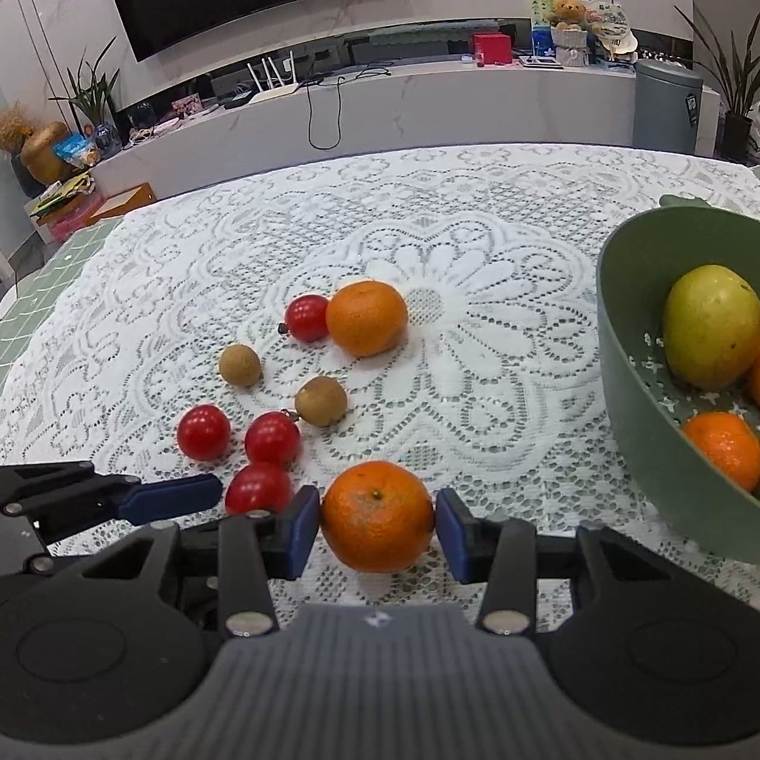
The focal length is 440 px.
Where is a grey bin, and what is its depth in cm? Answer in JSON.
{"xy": [669, 90], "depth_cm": 92.9}
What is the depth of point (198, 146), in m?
1.536
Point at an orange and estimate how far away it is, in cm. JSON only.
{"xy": [377, 513], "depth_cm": 14.0}
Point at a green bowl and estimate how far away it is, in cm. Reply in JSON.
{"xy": [711, 521], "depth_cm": 11.6}
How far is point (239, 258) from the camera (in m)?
0.380
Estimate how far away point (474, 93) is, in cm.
129.8
